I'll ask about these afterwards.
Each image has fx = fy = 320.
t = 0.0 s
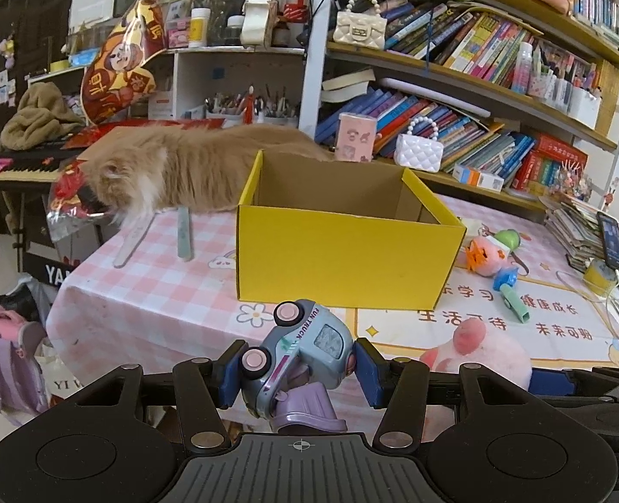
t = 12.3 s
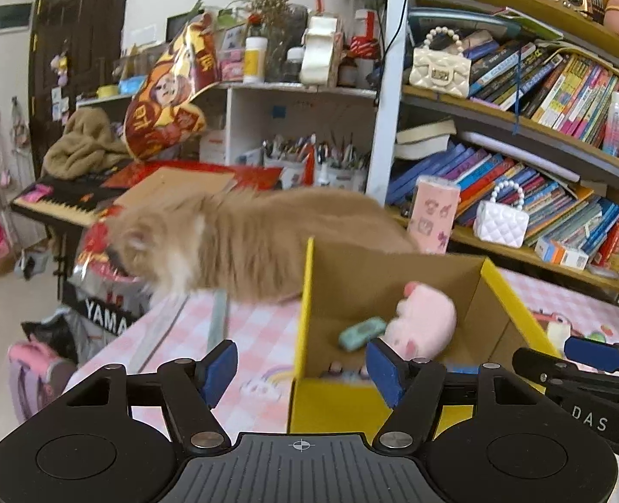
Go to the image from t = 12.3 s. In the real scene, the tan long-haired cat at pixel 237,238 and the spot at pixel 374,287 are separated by 0.204 m, point to point.
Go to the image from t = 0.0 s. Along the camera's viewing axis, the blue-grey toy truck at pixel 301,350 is 0.127 m out.
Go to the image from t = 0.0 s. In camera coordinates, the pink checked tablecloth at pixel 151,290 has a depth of 0.347 m.
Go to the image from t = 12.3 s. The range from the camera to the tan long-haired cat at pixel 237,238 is 0.453 m.
